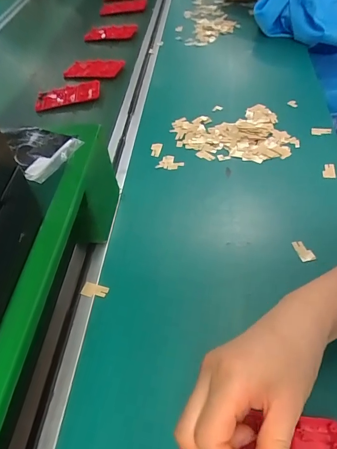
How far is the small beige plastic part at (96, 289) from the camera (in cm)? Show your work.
Opposite edges: (82, 287), (107, 293)
Real span ≈ 2.8 cm
Span in the image = √((107 - 82)² + (293 - 287)²) = 26 px
Focal length ≈ 350 px
Distance from the camera = focal length × real span / span in the image = 350 × 2.8 / 26 = 37.7 cm
